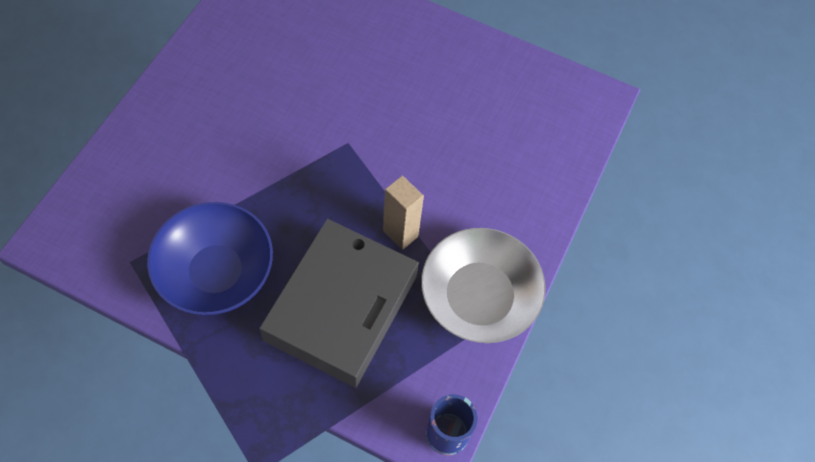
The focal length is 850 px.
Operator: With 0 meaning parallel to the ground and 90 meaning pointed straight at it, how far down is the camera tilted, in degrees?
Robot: 64°
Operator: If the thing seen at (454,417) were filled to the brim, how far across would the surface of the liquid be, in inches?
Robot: 1.9 inches
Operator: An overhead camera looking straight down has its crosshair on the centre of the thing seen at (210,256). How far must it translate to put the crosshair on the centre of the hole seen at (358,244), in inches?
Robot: 7.8 inches
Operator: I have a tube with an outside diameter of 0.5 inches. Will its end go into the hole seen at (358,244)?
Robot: Yes
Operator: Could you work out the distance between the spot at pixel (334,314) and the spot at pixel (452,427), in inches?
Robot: 8.3 inches
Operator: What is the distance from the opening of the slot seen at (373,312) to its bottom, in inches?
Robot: 0.3 inches
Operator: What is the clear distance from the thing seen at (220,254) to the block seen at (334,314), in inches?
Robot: 1.1 inches
